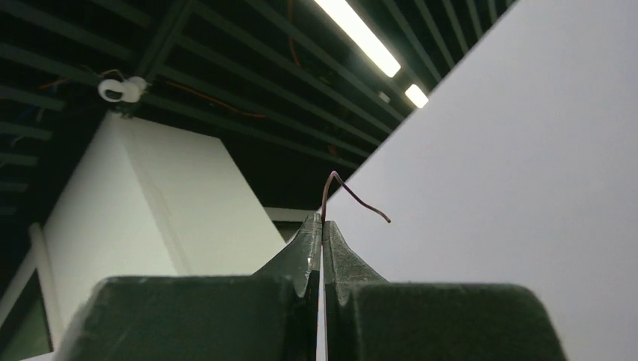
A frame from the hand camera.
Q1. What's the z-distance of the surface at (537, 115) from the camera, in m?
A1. I'd say 0.428 meters.

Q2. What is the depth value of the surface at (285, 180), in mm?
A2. About 2523 millimeters.

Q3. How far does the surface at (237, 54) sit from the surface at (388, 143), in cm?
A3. Somewhere around 130.5 centimeters.

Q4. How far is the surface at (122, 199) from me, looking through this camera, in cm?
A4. It's about 118.8 centimeters away.

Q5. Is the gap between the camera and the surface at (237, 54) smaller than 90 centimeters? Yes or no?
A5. No.

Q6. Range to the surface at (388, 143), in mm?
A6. 537 millimeters or so.

